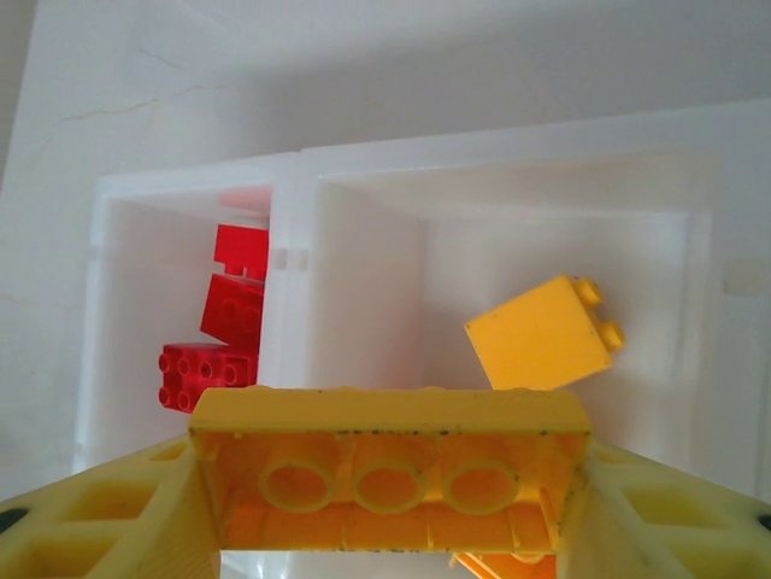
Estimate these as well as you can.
Question: How far off is the long yellow brick @ (389,440) from whoever took this picture?
(1) 5.4 in
(2) 3.1 in
Answer: 2

Question: Please report the left/right offset of the white tray @ (300,193) from the gripper.
(1) 1.1 in to the right
(2) 1.1 in to the left
Answer: 2

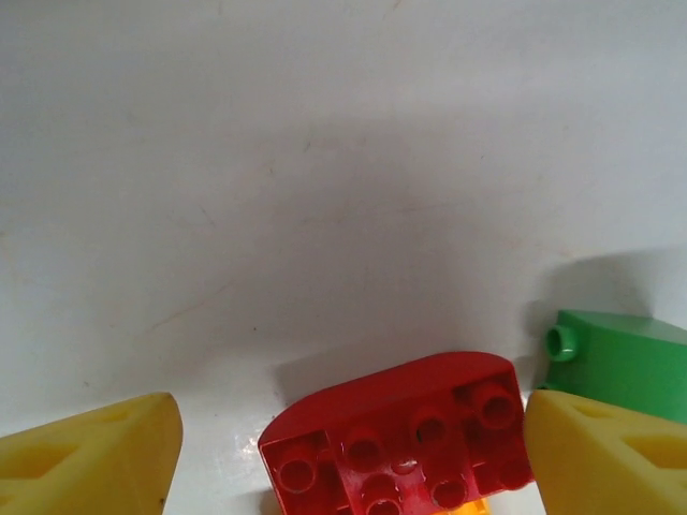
Question: How far off is the green brick @ (627,359) from whoever took this picture?
(1) 1.1 in
(2) 0.6 in
(3) 3.7 in
(4) 2.0 in
Answer: 3

Question: Please report the left/right offset of the green brick @ (627,359) from the gripper.
(1) 2.4 in to the right
(2) 2.4 in to the left
Answer: 1

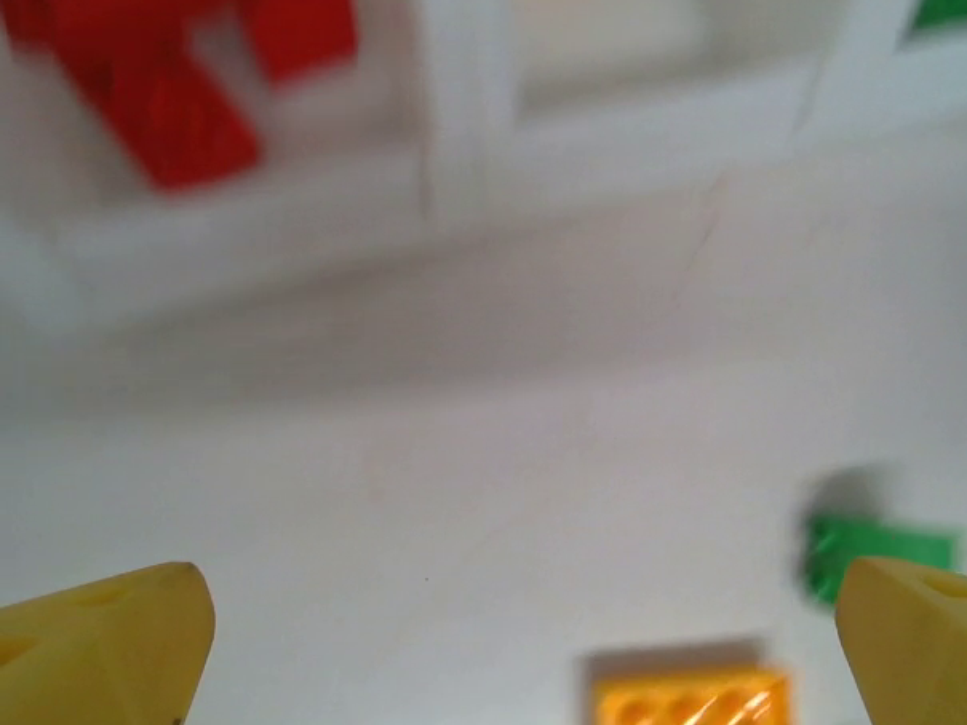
Question: How far off is the orange brick @ (691,705) from whoever took this picture?
(1) 2.4 in
(2) 7.6 in
(3) 1.3 in
(4) 4.3 in
Answer: 2

Question: Please report the left/right offset of the orange brick @ (691,705) from the gripper.
(1) 2.1 in to the right
(2) 2.1 in to the left
Answer: 1

